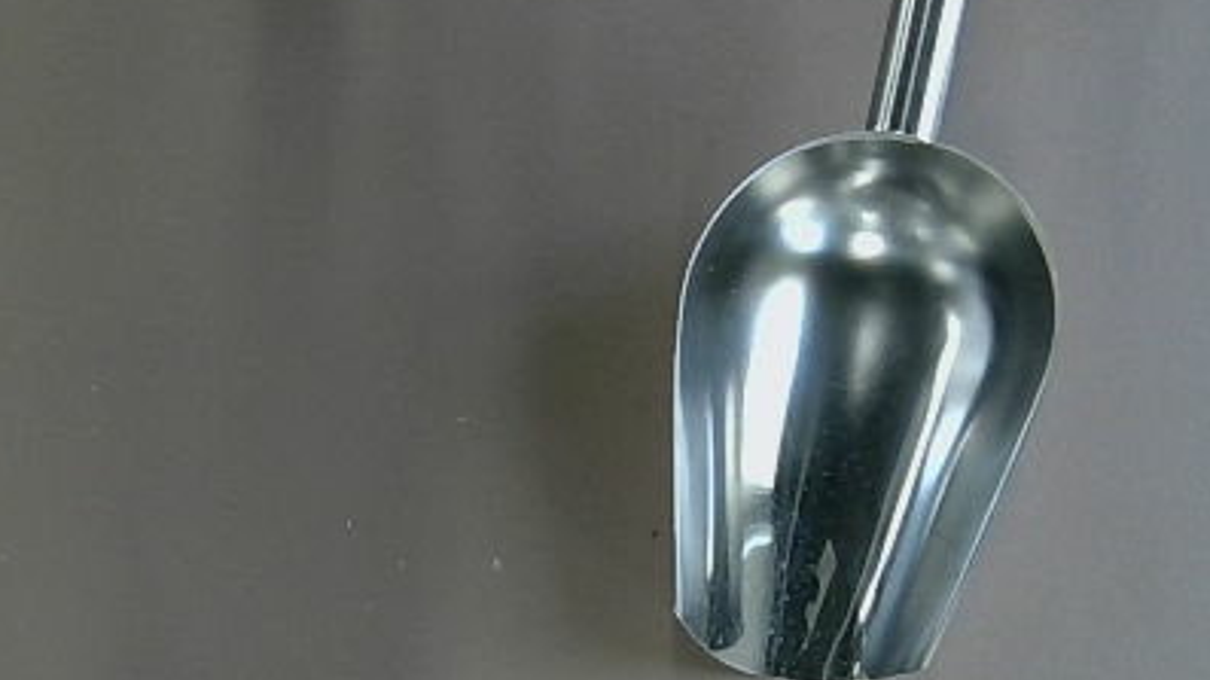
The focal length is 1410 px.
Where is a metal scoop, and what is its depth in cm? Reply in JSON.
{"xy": [864, 309], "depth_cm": 37.4}
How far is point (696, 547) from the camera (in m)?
0.382
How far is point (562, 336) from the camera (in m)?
0.401
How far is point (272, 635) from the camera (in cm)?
39.8
